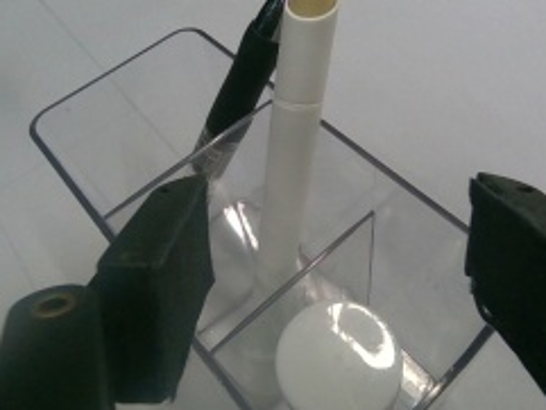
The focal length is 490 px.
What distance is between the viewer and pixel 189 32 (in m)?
0.159

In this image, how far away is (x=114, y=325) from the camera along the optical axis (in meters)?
0.072

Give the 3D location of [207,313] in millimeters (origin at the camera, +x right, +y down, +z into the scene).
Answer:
(-28, 46, 213)

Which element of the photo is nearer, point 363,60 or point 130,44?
point 363,60

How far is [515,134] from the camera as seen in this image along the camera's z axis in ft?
0.794

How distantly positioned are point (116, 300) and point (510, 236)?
0.063 metres

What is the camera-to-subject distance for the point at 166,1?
0.344m

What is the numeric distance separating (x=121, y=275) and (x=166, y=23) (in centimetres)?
29.6

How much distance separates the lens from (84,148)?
0.514 feet

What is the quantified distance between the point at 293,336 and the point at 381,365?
0.018 meters

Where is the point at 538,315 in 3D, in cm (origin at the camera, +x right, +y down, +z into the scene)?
(4.1, 1.7, 7.5)

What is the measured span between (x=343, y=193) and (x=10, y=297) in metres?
0.174

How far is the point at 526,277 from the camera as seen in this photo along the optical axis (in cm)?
7.7

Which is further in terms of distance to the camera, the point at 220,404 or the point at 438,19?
the point at 438,19

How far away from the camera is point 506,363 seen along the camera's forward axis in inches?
7.31

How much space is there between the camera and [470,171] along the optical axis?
0.769ft

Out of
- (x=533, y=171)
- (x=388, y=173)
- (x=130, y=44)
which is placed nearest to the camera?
(x=388, y=173)

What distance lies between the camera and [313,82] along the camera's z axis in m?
0.109

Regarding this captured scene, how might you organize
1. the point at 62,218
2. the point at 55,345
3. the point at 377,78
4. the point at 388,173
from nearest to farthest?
the point at 55,345
the point at 388,173
the point at 62,218
the point at 377,78

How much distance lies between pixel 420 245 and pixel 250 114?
0.201 ft

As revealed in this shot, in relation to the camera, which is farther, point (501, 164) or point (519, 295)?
point (501, 164)

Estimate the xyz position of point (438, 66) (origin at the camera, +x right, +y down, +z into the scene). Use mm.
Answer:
(95, -80, 275)

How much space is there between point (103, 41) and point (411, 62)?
201 millimetres
